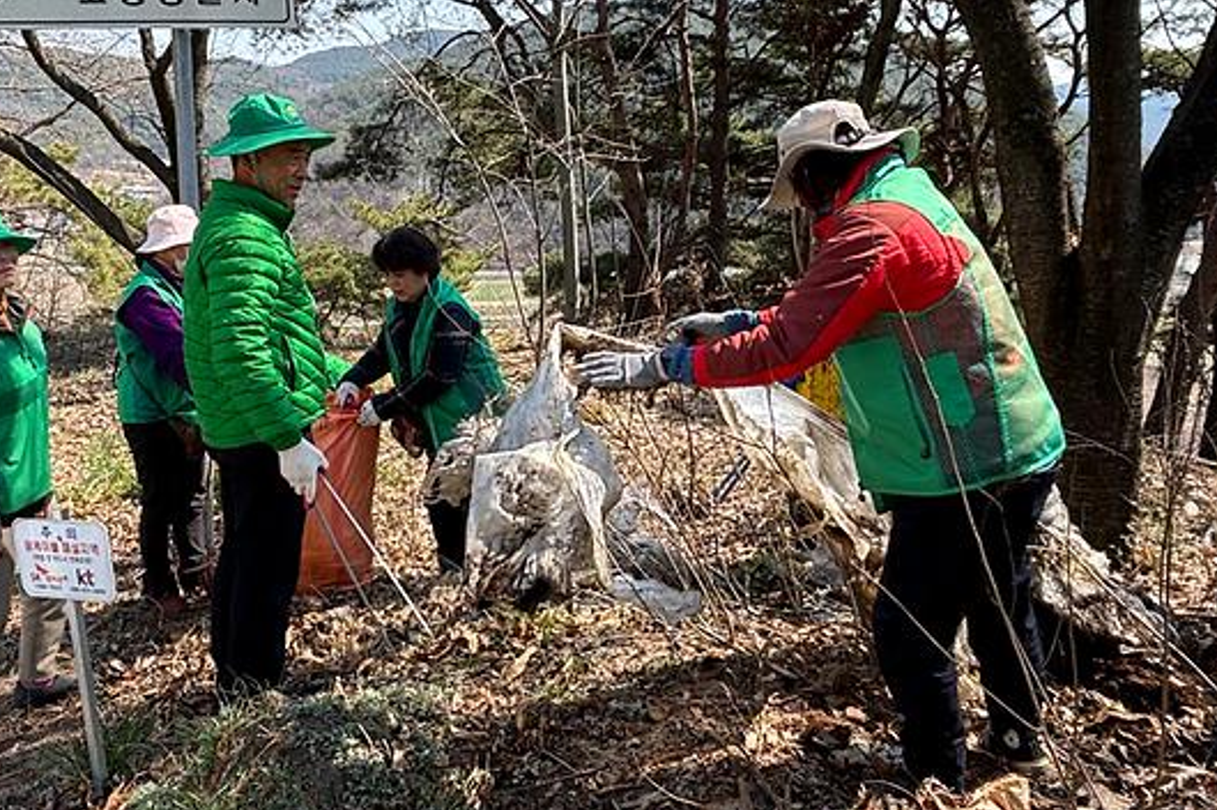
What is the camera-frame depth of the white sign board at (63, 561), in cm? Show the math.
Edges: (14, 561), (112, 561)
Physical size parallel to the image plane ≈ 24.8 cm
Apparent size = 112 − 14 = 98 px
Focal length ≈ 1040 px
Depth = focal length × physical size / apparent size = 1040 × 24.8 / 98 = 263.2 cm
